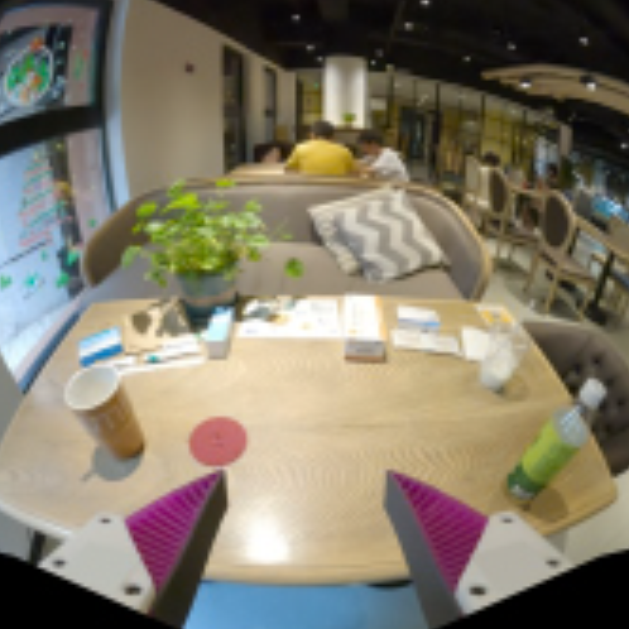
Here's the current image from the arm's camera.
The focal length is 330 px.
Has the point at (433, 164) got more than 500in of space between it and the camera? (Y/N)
N
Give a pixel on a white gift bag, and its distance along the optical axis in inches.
I can't see the white gift bag here.
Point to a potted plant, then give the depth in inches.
(202, 233), 24.6in
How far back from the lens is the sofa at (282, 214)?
That's 64.8in.
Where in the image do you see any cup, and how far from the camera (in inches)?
(104, 403), 14.3in
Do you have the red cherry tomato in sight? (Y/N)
N
